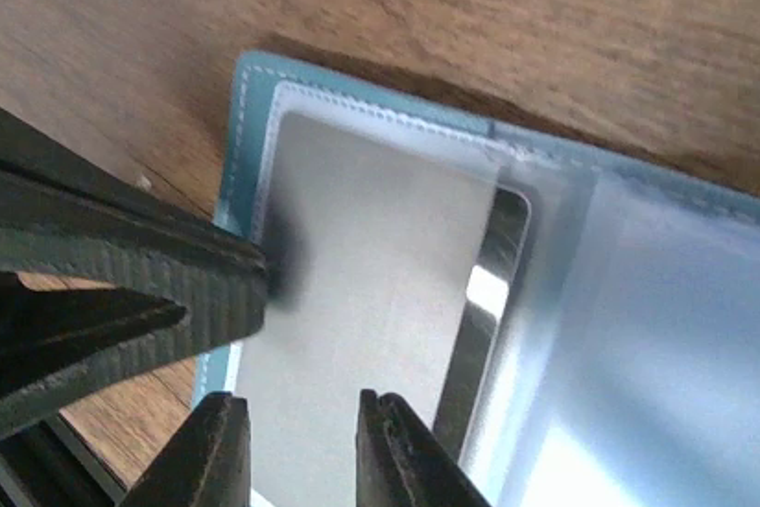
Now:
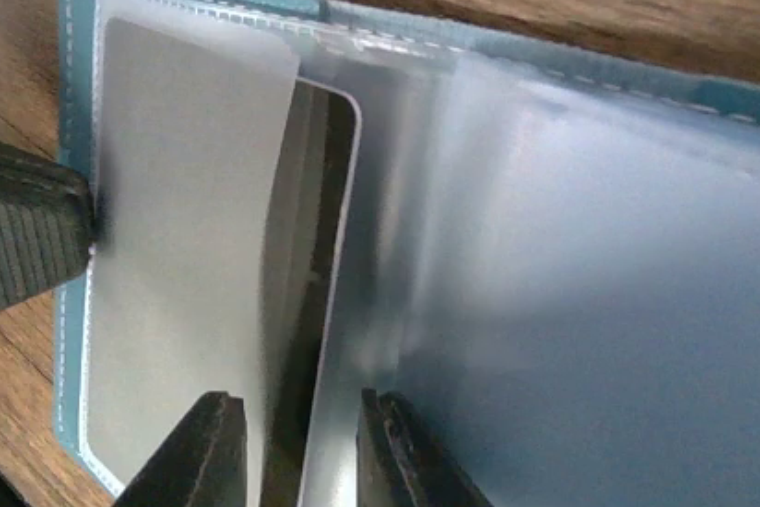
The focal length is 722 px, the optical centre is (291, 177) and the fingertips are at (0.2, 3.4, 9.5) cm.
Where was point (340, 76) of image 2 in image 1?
[502, 179]
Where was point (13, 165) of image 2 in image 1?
[212, 239]
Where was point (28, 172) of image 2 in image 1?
[223, 245]
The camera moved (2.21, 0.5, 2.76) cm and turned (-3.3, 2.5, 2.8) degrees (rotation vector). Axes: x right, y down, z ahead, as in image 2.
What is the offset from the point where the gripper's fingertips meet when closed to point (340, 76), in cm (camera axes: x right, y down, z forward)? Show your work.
Same point in image 1: (502, 179)
Lens distortion: small
Corrected for the turn = (502, 179) rotated by (3.3, -2.5, -2.8) degrees = (467, 128)
Shift in x = 467 - 340 = 127 px
Pixels from centre = 467 - 291 = 176 px
Depth = (focal length * move right - pixels from centre * move ahead) / shift = (722 * 2.21 - 176 * 2.76) / 127 = (1595.62 - 485.76) / 127 = 1109.86 / 127 = 8.7 cm
Right of the camera = (x - centre x) * depth / focal length = (340 - 291) * 8.7 / 722 = 0.6 cm
Down from the camera = (y - centre y) * depth / focal length = (76 - 177) * 8.7 / 722 = -1.2 cm
From the fingertips = (right, down, depth) - fingertips = (0.6, -1.2, 8.7) - (0.2, 3.4, 9.5) = (0.4, -4.6, -0.8) cm
Between the fingers? no
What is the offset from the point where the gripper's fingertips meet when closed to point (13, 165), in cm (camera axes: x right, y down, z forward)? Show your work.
Same point in image 1: (212, 239)
Lens distortion: small
Corrected for the turn = (212, 239) rotated by (3.3, -2.5, -2.8) degrees = (182, 202)
Shift in x = 182 - 13 = 169 px
Pixels from centre = 182 - 291 = -109 px
Depth = (focal length * move right - pixels from centre * move ahead) / shift = (722 * 2.21 - (-109) * 2.76) / 169 = (1595.62 - (-300.84)) / 169 = 1896.46 / 169 = 11.2 cm
Right of the camera = (x - centre x) * depth / focal length = (13 - 291) * 11.2 / 722 = -4.3 cm
Down from the camera = (y - centre y) * depth / focal length = (165 - 177) * 11.2 / 722 = -0.2 cm
From the fingertips = (right, down, depth) - fingertips = (-4.3, -0.2, 11.2) - (0.2, 3.4, 9.5) = (-4.5, -3.6, 1.7) cm
Between the fingers? no
